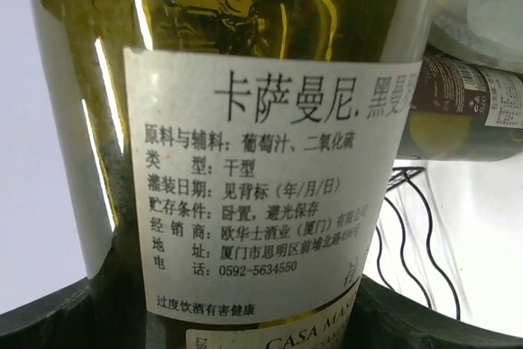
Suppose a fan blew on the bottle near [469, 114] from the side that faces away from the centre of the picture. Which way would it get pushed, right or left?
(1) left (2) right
(1)
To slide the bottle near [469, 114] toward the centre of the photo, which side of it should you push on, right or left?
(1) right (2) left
(1)
